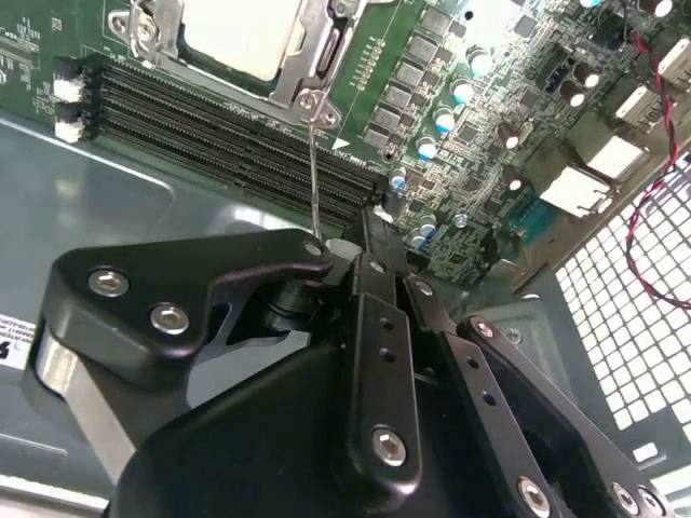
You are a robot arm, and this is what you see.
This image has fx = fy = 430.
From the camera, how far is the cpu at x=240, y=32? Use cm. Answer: 16.7
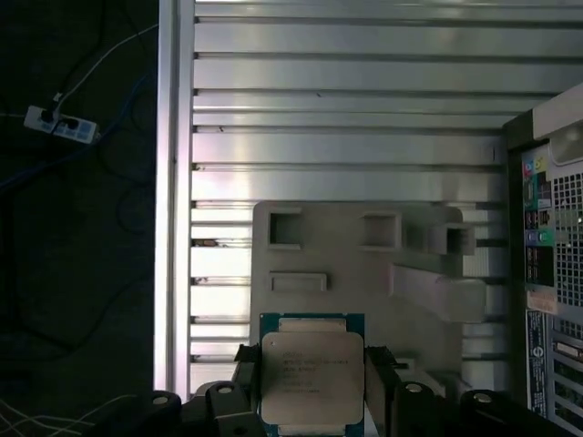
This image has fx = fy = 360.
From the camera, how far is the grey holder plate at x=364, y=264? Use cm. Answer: 36.8
